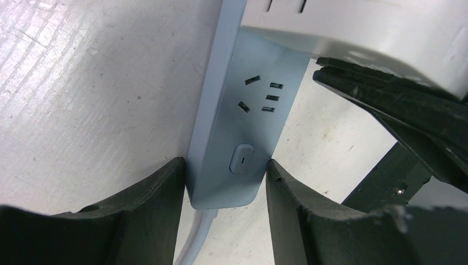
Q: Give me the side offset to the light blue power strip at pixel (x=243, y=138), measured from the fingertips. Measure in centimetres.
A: 1.1 right
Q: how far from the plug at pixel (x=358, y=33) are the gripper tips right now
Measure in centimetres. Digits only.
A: 11.4
